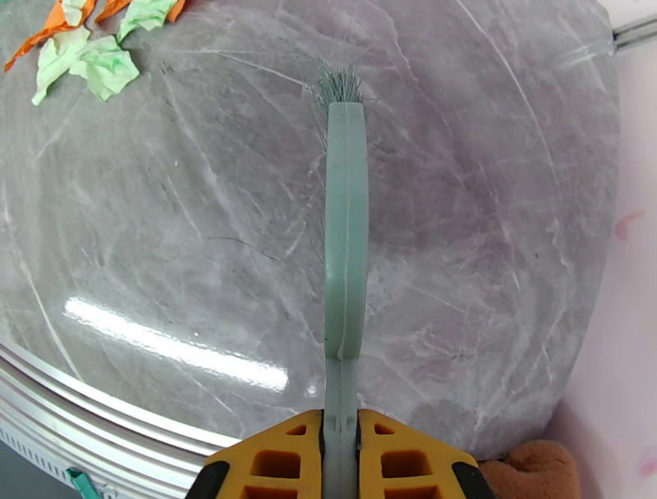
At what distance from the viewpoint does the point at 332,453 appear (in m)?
0.069

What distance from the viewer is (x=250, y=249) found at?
0.805 ft

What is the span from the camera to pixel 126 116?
0.706ft

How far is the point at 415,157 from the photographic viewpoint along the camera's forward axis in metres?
0.263

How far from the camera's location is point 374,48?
0.813ft

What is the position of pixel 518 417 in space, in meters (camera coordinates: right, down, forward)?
(0.206, 0.189, 0.316)

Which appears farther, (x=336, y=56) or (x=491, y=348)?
(x=491, y=348)

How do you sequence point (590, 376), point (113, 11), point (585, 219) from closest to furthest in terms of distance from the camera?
point (113, 11) → point (585, 219) → point (590, 376)

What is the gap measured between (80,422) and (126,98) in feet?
0.981

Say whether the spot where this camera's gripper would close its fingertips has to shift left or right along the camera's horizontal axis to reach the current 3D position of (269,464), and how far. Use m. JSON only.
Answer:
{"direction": "left", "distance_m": 0.019}

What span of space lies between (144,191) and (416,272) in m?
0.220

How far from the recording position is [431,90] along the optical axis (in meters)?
0.260

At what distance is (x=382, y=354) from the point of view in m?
0.273

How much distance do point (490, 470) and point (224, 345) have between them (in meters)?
0.318

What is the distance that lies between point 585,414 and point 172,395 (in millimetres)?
492

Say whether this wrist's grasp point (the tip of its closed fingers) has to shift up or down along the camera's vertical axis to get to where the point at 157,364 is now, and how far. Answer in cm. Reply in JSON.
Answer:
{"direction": "down", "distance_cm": 4.2}

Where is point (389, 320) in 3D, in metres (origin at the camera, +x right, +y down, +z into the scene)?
(0.042, 0.055, 0.271)

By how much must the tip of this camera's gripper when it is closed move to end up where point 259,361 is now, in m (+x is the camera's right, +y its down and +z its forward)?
(-0.062, 0.037, 0.165)

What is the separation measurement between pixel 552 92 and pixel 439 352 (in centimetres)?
29.8

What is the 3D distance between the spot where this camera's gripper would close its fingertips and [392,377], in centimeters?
20.1

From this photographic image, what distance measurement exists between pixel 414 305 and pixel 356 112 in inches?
8.34

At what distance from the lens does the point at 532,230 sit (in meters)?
0.293

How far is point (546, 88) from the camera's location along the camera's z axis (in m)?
0.286

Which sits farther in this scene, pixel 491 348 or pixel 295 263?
pixel 491 348

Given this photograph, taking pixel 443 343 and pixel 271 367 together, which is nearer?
pixel 271 367

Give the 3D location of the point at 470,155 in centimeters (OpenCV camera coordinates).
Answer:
(11.4, -8.1, 27.2)

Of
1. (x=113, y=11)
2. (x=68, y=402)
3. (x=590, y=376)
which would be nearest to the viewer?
(x=113, y=11)
